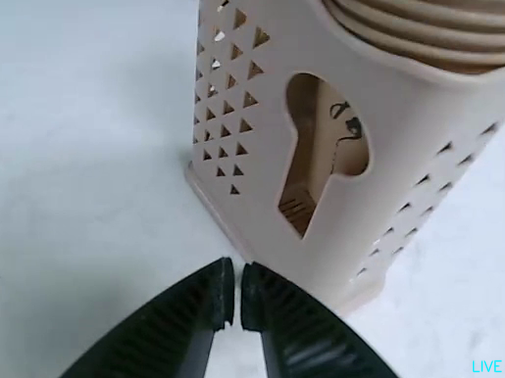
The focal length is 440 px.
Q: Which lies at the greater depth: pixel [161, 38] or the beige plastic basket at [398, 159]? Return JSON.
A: {"answer": "pixel [161, 38]"}
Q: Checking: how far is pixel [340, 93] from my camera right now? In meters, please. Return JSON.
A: {"answer_m": 0.156}
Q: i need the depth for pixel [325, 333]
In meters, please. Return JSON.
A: {"answer_m": 0.099}
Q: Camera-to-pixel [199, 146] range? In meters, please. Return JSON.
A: {"answer_m": 0.277}
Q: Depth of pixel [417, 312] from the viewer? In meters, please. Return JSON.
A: {"answer_m": 0.261}
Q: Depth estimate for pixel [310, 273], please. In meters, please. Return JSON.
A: {"answer_m": 0.214}
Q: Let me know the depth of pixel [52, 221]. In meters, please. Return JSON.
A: {"answer_m": 0.266}
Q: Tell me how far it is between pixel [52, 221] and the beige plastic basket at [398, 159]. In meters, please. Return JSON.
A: {"answer_m": 0.207}
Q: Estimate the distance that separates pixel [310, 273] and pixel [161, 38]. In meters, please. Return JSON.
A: {"answer_m": 0.302}
